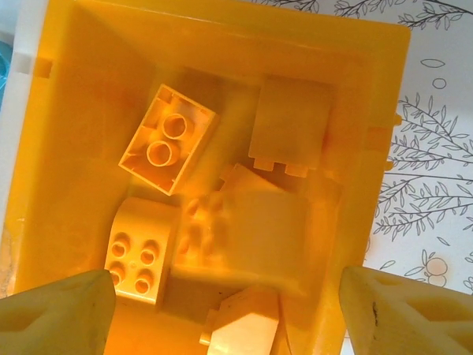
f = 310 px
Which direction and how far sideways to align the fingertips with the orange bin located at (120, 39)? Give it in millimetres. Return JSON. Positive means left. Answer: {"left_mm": 44}
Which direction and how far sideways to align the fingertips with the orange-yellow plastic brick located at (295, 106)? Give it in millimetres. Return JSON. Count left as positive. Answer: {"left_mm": -32}
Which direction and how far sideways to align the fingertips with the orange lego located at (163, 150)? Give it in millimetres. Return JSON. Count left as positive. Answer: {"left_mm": 31}
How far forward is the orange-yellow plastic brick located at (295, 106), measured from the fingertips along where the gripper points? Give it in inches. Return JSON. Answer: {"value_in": 2.6}
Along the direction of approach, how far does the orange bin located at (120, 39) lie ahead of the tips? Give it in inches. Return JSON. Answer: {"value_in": 2.8}
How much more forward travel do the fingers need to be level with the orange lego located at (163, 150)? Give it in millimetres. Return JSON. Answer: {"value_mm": 77}
